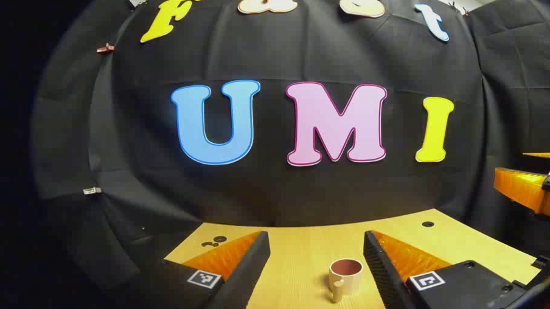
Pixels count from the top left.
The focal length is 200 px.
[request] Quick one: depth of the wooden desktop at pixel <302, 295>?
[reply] about 365mm
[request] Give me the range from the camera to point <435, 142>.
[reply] about 570mm
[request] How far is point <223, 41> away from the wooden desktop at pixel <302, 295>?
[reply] about 920mm
